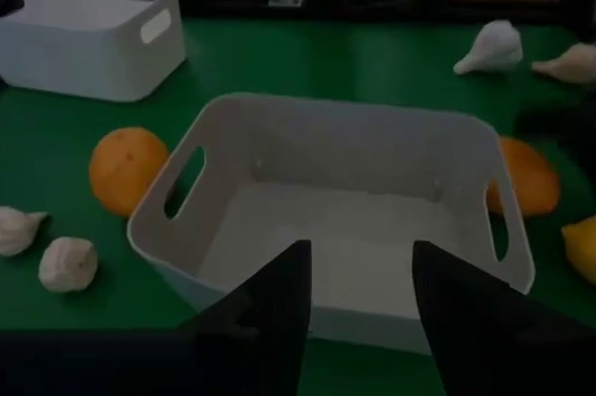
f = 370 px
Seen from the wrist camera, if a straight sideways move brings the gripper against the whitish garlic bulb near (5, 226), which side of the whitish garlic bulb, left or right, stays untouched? left
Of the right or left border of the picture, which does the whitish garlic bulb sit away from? right
